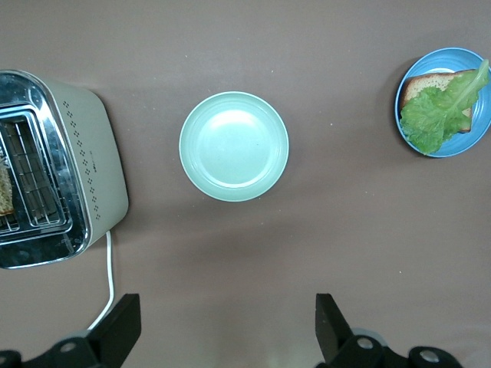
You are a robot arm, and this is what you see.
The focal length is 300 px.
Prompt: How much more forward travel do the fingers need to be level with the toaster?
(A) 11.6 centimeters
(B) 21.1 centimeters
(C) 3.5 centimeters
(D) 6.4 centimeters
Response: B

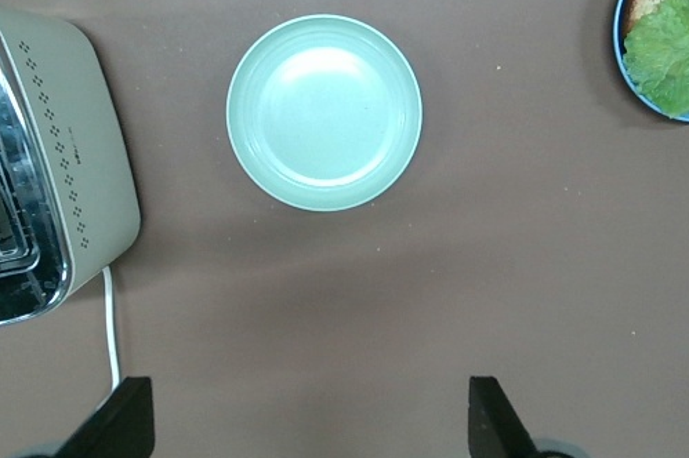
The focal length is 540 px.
Prompt: How much more forward travel do the fingers need to be level with the toaster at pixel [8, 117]?
(A) 22.0 centimeters
(B) 36.0 centimeters
Response: A

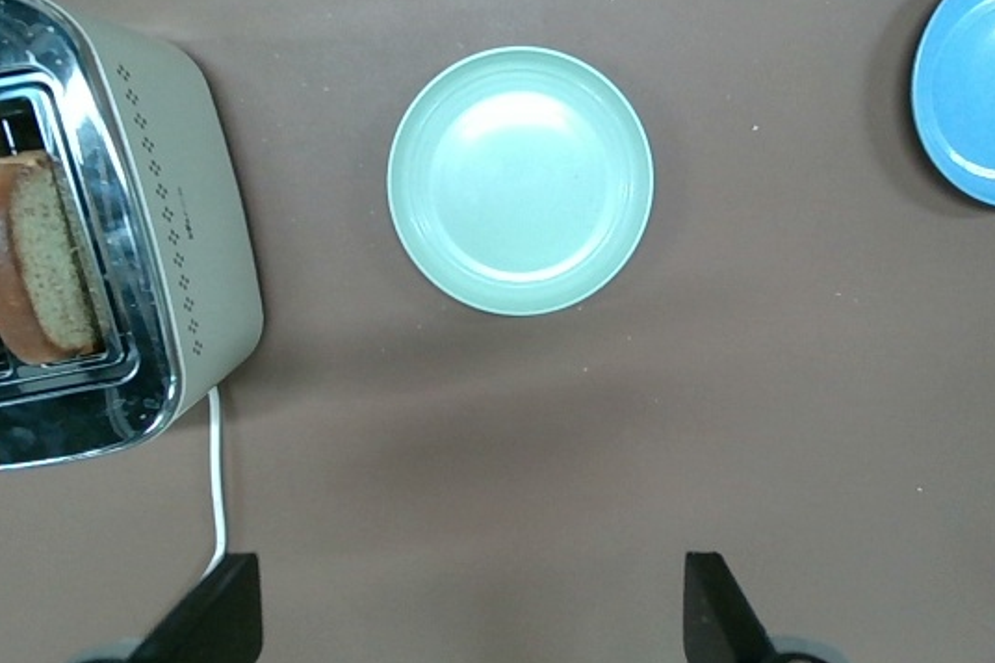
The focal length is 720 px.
Prompt: How much more forward travel do the fingers need to be level with the toaster?
(A) 20.3 centimeters
(B) 105.0 centimeters
(C) 60.8 centimeters
(D) 35.2 centimeters
Response: A

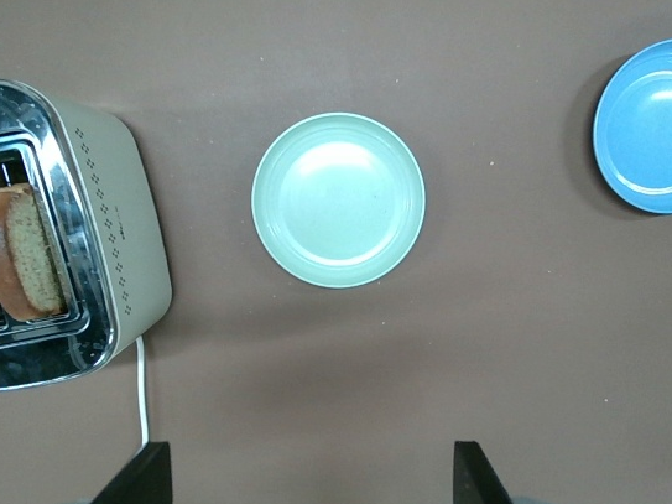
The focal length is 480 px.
Prompt: How much more forward travel do the fingers need to be level with the toaster?
(A) 21.7 centimeters
(B) 31.3 centimeters
(C) 65.2 centimeters
(D) 45.2 centimeters
Response: A

